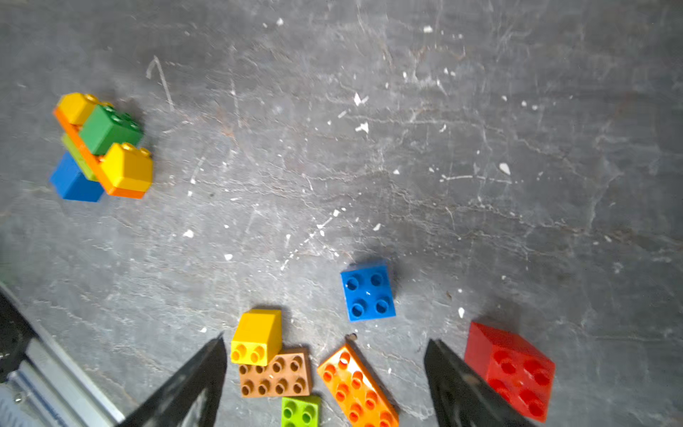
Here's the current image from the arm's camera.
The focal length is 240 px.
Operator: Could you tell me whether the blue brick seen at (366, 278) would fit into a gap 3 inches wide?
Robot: Yes.
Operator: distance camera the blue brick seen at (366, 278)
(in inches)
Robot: 7 inches.
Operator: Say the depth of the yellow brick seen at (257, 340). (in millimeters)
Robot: 191 millimeters.
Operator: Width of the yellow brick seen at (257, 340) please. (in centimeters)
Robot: 4 centimeters.
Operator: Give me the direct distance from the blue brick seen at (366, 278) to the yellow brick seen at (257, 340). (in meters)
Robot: 0.10 meters.
